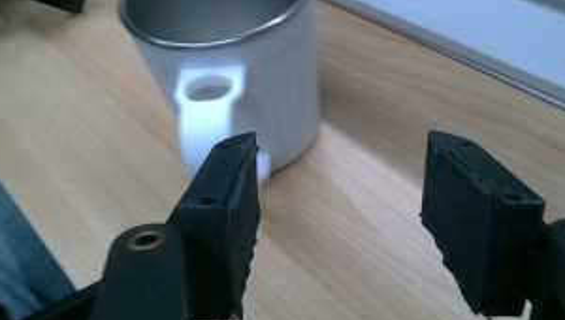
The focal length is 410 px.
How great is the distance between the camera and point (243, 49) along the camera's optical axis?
0.161 meters

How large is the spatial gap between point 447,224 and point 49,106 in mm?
293

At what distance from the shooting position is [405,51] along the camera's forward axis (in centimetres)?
28.2

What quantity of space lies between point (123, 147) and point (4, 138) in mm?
88

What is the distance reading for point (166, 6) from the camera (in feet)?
0.647

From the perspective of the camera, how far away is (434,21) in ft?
0.908

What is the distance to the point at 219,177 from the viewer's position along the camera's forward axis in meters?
0.081

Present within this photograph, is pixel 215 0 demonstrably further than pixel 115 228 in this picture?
No

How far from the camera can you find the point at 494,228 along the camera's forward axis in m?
0.069

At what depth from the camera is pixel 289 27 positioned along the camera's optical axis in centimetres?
16.6

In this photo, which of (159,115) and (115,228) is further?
(159,115)

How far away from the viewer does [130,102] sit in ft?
0.945

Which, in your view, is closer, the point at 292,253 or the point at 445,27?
the point at 292,253

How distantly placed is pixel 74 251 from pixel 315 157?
0.141 meters

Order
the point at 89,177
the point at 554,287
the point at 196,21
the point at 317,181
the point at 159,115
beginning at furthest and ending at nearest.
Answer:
the point at 159,115
the point at 89,177
the point at 317,181
the point at 196,21
the point at 554,287

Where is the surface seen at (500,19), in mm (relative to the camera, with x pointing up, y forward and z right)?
(98, 269, 151)

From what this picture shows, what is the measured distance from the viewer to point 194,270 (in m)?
0.074

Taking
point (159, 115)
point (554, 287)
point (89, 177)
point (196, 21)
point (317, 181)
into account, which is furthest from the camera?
point (159, 115)

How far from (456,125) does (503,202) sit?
0.189 m

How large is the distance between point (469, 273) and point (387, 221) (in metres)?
0.137

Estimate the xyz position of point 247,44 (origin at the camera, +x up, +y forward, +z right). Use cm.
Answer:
(4.6, 16.0, -1.4)

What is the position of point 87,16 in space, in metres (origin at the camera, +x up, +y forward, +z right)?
(0.125, 0.357, -0.168)

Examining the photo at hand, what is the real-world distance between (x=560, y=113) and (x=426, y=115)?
0.262 ft
